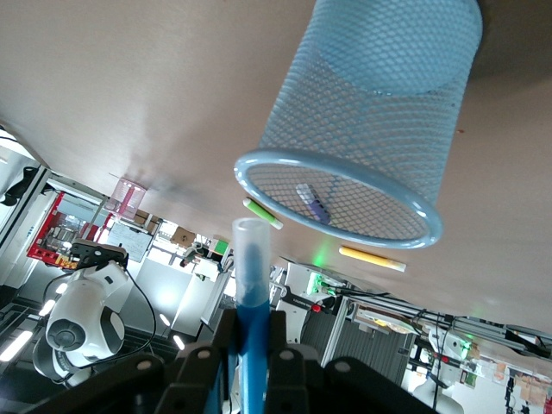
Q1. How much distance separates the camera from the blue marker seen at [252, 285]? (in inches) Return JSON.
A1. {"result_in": 5.5}

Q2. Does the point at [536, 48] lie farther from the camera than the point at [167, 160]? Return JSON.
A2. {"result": false}

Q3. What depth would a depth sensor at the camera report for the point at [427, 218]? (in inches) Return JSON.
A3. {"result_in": 4.3}

